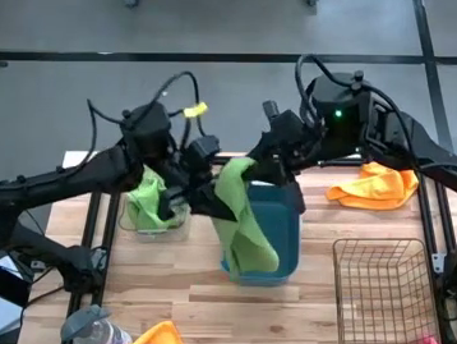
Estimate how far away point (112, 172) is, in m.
0.67
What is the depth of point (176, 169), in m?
0.67
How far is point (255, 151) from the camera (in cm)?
62.1
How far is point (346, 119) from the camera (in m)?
0.54
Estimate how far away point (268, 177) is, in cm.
63.1
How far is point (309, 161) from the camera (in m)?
0.60
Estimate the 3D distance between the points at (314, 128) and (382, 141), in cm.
9.8
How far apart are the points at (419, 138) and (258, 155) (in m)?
0.23
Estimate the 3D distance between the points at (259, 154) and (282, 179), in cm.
5.7
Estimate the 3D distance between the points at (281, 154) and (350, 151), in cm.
10.1
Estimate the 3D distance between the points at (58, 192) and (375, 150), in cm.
50.1
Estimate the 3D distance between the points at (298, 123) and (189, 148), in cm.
17.4
